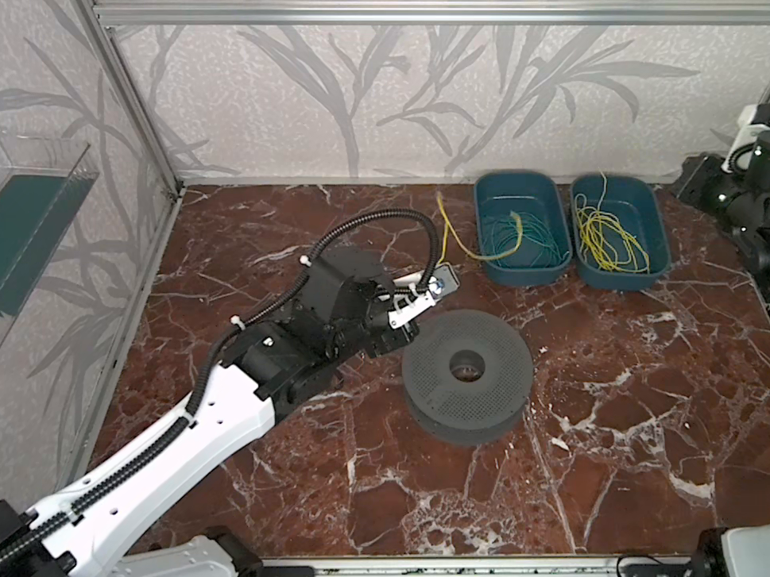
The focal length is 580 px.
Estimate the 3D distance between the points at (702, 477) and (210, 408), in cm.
72.4
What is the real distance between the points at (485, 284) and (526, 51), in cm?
42.8
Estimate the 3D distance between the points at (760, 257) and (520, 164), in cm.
71.2
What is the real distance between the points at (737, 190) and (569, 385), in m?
0.43
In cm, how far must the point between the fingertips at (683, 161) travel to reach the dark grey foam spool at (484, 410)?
45.0
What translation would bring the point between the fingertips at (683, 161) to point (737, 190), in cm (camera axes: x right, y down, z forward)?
-0.1, 5.0, -13.9
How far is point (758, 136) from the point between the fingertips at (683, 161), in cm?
20.0
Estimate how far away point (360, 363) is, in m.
0.97
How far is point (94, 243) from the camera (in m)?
1.01
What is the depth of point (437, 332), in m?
0.93
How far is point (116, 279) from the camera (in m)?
1.08
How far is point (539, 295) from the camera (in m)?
1.06
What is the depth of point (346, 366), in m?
0.97
